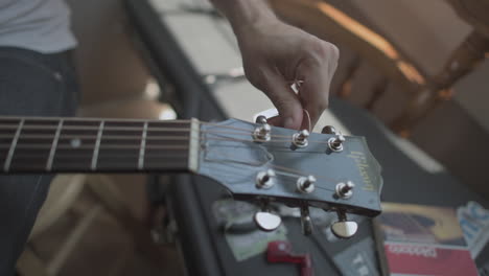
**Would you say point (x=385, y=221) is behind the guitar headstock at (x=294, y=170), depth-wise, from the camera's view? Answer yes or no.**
yes

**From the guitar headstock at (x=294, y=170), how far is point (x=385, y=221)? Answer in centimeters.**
19.1 cm

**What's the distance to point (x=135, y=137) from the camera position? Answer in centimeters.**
35.3 cm

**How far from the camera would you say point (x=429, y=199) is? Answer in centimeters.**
54.2 cm

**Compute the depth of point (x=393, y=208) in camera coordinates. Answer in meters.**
0.515 m

